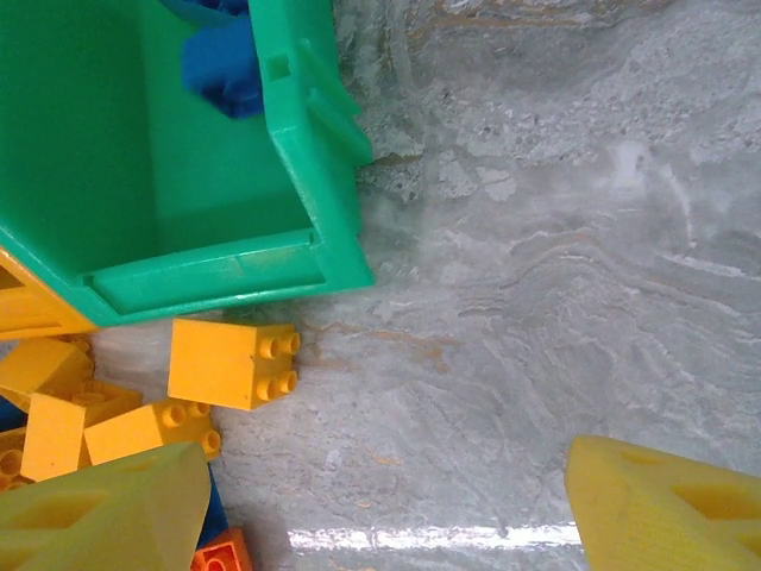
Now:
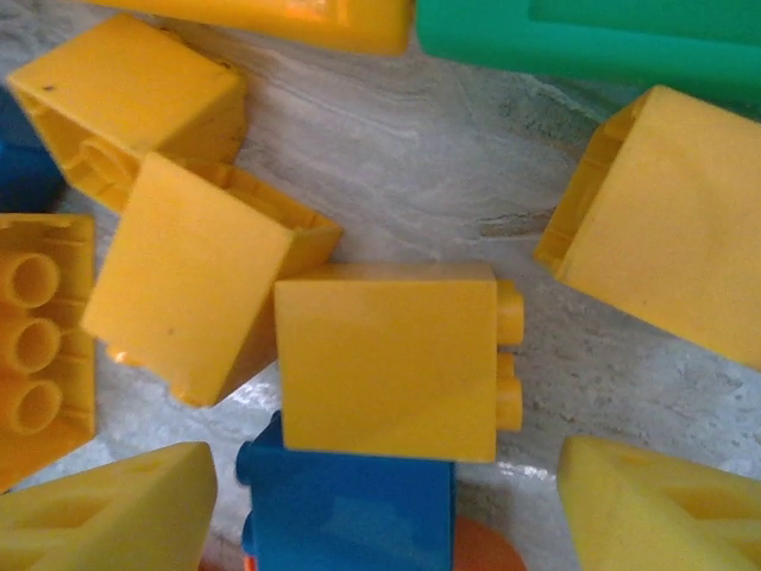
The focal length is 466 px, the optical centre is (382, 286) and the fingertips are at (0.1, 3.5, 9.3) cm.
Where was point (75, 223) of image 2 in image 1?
[25, 430]
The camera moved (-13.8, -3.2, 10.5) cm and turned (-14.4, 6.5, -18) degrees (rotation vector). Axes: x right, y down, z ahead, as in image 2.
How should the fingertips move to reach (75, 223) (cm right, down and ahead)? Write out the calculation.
In image 1: (25, 430)
Lens distortion: small
Corrected for the turn = (25, 430) rotated by (14.4, -6.5, 18) degrees = (-72, 184)
Parallax in x = -72 - 75 = -147 px
Pixels from centre = -72 - 382 = -454 px
Depth = (focal length * move right - pixels from centre * move ahead) / parallax = (466 * (-13.8) - (-454) * 10.5) / (-147) = (-6430.8 - (-4767)) / (-147) = -1663.8 / (-147) = 11.3 cm
Right of the camera = (x - centre x) * depth / focal length = (75 - 382) * 11.3 / 466 = -7.4 cm
Down from the camera = (y - centre y) * depth / focal length = (223 - 286) * 11.3 / 466 = -1.5 cm
From the fingertips = (right, down, depth) - fingertips = (-7.4, -1.5, 11.3) - (0.1, 3.5, 9.3) = (-7.5, -5.0, 2.0) cm
Between the fingers? no
